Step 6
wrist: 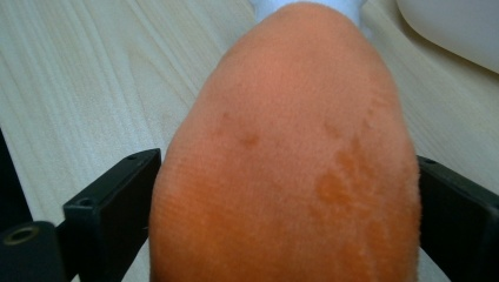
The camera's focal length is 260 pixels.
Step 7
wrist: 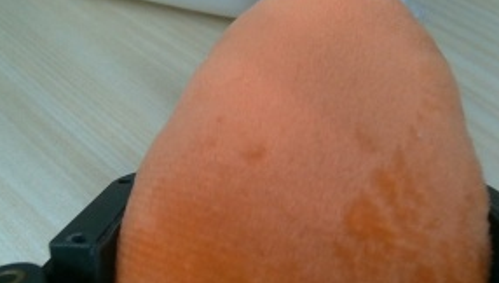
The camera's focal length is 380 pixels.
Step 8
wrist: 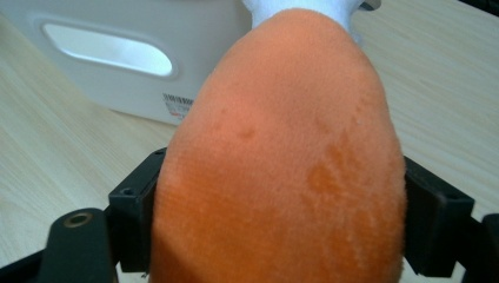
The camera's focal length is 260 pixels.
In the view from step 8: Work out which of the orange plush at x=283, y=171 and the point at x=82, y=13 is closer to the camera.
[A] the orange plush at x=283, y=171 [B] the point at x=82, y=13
[A] the orange plush at x=283, y=171
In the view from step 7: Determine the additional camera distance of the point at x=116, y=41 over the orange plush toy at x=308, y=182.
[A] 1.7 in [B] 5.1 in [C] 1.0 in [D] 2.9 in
[B] 5.1 in
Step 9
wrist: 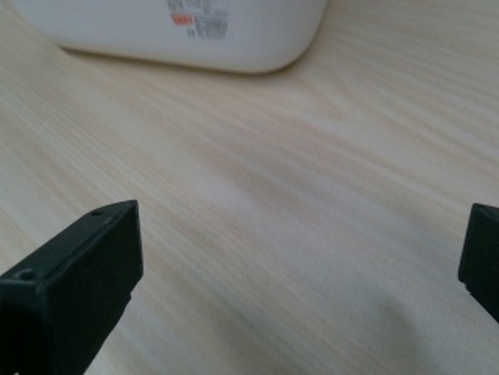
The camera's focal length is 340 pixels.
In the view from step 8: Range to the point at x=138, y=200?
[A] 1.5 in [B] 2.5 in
[B] 2.5 in
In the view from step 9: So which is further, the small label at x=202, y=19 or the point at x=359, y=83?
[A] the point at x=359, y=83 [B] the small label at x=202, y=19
[A] the point at x=359, y=83
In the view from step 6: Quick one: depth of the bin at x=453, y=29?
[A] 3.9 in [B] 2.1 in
[A] 3.9 in
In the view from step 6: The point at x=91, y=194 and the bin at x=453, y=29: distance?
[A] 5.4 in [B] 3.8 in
[A] 5.4 in
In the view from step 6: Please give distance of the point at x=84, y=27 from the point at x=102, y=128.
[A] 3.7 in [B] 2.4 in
[B] 2.4 in
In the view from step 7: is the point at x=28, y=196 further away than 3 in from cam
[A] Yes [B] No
[A] Yes
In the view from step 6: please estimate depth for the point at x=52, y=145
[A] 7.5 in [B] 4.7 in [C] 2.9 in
[B] 4.7 in
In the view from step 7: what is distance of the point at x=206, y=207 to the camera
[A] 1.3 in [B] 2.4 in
[B] 2.4 in
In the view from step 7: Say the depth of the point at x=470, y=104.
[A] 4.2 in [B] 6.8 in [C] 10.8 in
[B] 6.8 in
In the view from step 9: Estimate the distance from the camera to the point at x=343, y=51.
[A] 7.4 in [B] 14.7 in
[A] 7.4 in
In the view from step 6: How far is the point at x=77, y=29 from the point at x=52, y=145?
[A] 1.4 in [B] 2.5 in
[B] 2.5 in
